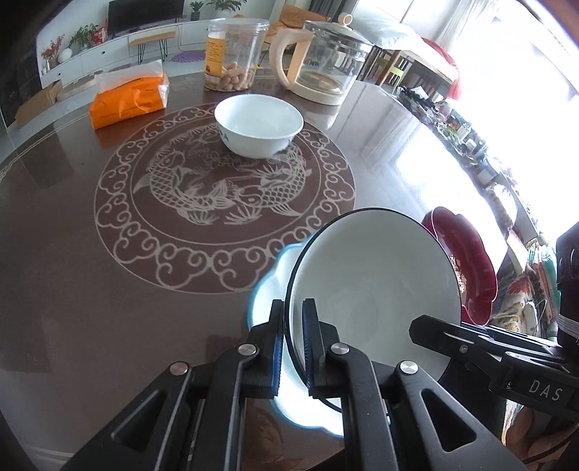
Depth check: is the surface at column 260, row 275 in front of the pale fish drawing at column 220, row 180 from the camera's point of view?
A) No
B) Yes
B) Yes

how far the pale fish drawing at column 220, row 180 from the orange tissue pack at column 129, row 99
A) 42 centimetres
B) 25 centimetres
C) 70 centimetres
B) 25 centimetres

What is the distance between the camera and the surface at column 223, row 232?
A) 22 centimetres
B) 14 centimetres
A) 22 centimetres

does the camera sit more than 20 centimetres from the surface at column 313, row 117
A) No
B) Yes
B) Yes

